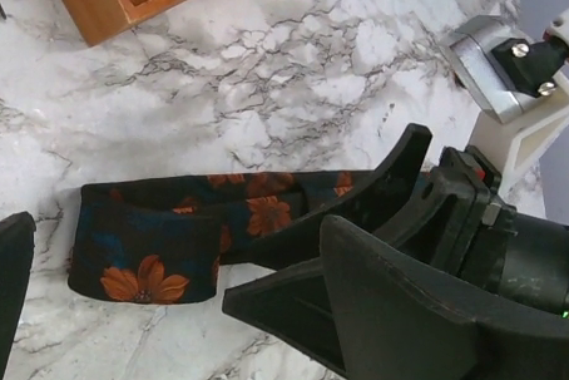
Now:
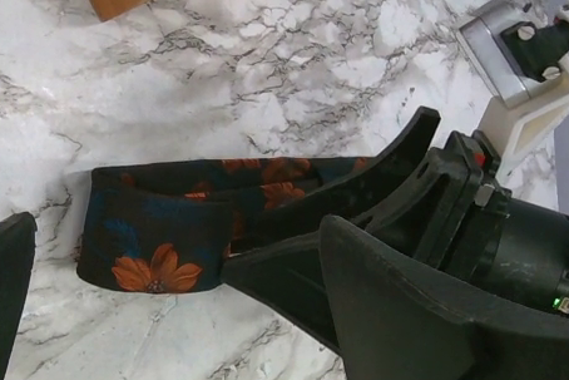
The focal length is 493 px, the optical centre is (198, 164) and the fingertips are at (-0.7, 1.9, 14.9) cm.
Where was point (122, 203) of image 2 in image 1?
[109, 217]
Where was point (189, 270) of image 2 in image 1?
[176, 281]
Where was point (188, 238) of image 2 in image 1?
[174, 250]
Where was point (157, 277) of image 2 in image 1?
[144, 288]
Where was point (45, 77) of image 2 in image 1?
[37, 98]
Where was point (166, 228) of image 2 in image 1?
[151, 241]
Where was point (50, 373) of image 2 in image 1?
out of view
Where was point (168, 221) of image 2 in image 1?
[154, 234]
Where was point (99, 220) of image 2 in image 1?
[88, 232]
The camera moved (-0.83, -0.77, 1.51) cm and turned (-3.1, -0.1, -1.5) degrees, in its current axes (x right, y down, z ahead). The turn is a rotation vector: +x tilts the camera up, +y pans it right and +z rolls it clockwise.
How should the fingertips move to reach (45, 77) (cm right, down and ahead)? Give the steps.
Same point in image 1: (37, 98)
Lens distortion: small, but there's too little parallax to triangulate reliably
Depth by eye ≈ 24.3 cm
Right of the camera = (x − centre x) × depth ÷ focal length = (45 − 198) × 24.3 ÷ 493 = -7.5 cm
Down from the camera = (y − centre y) × depth ÷ focal length = (77 − 164) × 24.3 ÷ 493 = -4.3 cm
From the fingertips = (right, down, depth) − fingertips = (-7.5, -4.3, 24.3) − (-0.7, 1.9, 14.9) = (-6.8, -6.2, 9.4) cm
Between the fingers? no
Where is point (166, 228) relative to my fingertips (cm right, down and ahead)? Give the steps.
Same point in image 1: (151, 241)
Lens distortion: small
Corrected for the turn = (151, 241) rotated by (3.1, 0.1, 1.5) degrees = (151, 213)
Parallax in x = 151 − 166 = -15 px
Pixels from centre = 151 − 198 = -47 px
Depth = (focal length × move right − pixels from centre × move ahead) ÷ parallax = (493 × (-0.83) − (-47) × 1.51) ÷ (-15) = (-409.19 − (-70.97)) ÷ (-15) = -338.22 ÷ (-15) = 22.5 cm
Right of the camera = (x − centre x) × depth ÷ focal length = (166 − 198) × 22.5 ÷ 493 = -1.5 cm
Down from the camera = (y − centre y) × depth ÷ focal length = (228 − 164) × 22.5 ÷ 493 = 2.9 cm
From the fingertips = (right, down, depth) − fingertips = (-1.5, 2.9, 22.5) − (-0.7, 1.9, 14.9) = (-0.8, 1.0, 7.6) cm
Between the fingers? no
